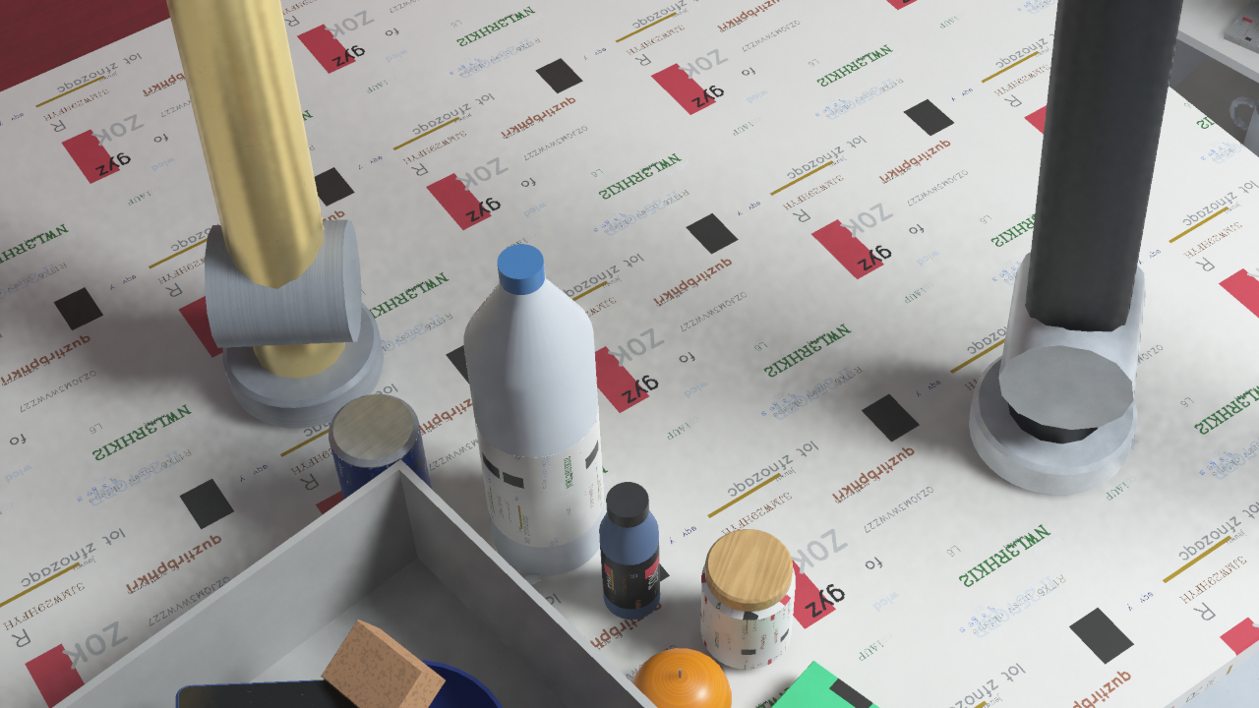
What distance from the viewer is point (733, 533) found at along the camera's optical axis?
134.4 cm

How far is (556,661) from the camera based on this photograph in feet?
4.35

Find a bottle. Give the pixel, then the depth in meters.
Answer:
(536, 418), 1.281 meters

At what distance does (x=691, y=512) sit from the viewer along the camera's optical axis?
1.47 meters

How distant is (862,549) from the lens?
1.45 m

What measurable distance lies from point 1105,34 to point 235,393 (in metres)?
0.75

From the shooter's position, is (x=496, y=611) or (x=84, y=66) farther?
(x=84, y=66)

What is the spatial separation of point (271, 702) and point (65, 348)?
0.46 metres

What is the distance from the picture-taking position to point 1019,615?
1407 millimetres

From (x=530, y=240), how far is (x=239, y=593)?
1.538ft

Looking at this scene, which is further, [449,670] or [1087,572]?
[1087,572]

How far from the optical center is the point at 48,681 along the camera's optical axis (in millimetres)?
1393

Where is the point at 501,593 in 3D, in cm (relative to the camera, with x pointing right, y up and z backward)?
(-9.0, -16.8, -133.5)

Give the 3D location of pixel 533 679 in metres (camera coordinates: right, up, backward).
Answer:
(-0.070, -0.237, -1.380)

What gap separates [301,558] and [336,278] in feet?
0.73

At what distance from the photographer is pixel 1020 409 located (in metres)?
1.41

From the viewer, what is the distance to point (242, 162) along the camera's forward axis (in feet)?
4.43
